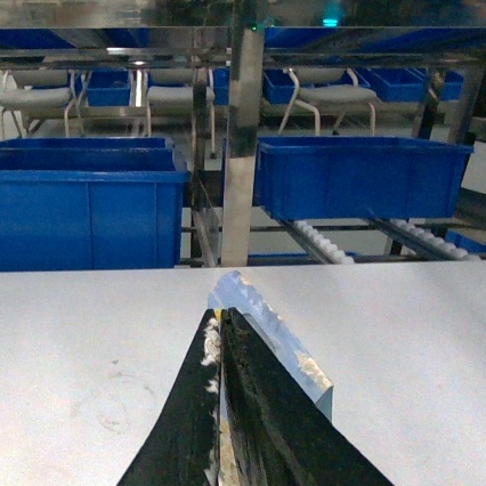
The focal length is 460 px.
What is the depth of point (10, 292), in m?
0.601
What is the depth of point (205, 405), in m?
0.071
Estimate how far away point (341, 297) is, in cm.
59.9
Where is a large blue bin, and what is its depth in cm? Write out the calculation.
Position in the image: (316, 177)
Edge pixels: (260, 178), (461, 178)
Span in the image = 461 - 260 = 201 px
True span ≈ 46.1 cm
Distance = focal length * true span / span in the image = 460 * 46.1 / 201 = 105.5 cm
